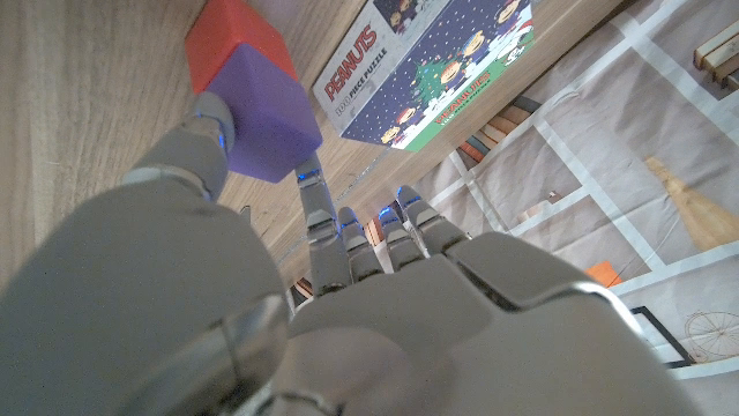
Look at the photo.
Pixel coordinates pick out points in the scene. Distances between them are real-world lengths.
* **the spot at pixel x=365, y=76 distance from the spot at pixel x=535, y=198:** 463 mm
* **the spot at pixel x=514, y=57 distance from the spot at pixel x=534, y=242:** 378 mm
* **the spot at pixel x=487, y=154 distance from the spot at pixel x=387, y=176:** 232 mm
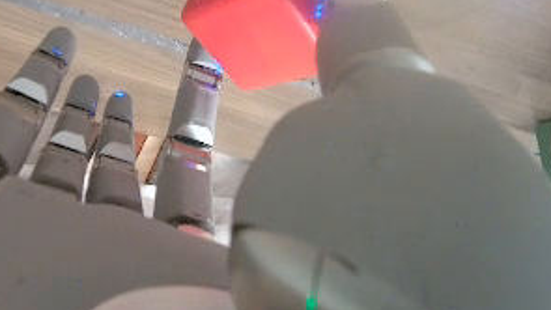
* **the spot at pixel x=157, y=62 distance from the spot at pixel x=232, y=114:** 131 mm
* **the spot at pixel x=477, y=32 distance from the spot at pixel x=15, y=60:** 395 mm
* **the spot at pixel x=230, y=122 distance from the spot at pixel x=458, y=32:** 262 mm
